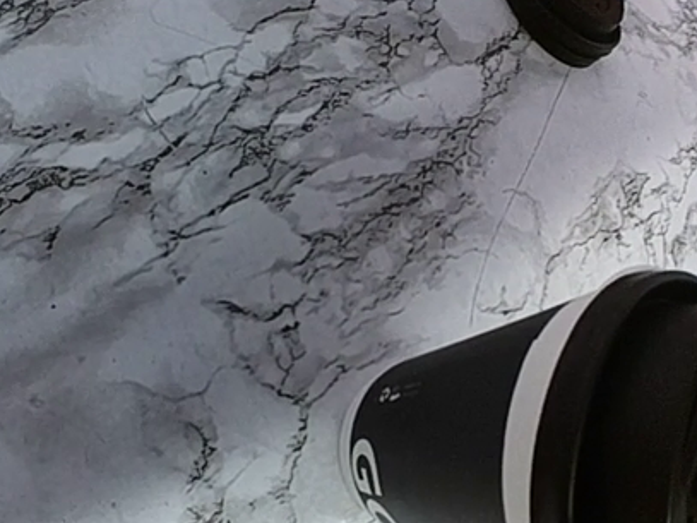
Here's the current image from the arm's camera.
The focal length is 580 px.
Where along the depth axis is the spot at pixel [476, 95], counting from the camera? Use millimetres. ~270 millimeters
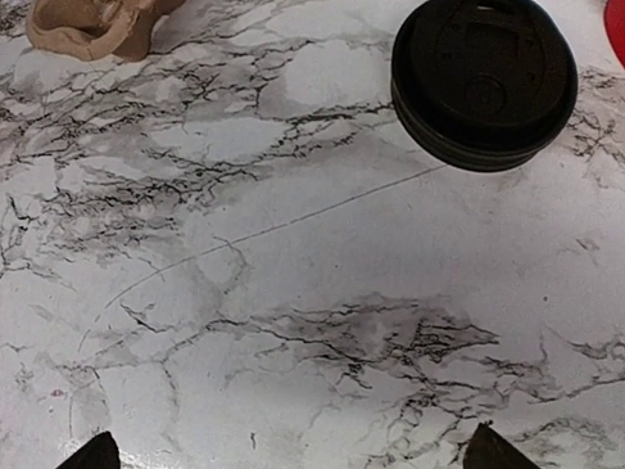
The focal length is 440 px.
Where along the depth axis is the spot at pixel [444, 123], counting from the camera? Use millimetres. ~181 millimeters
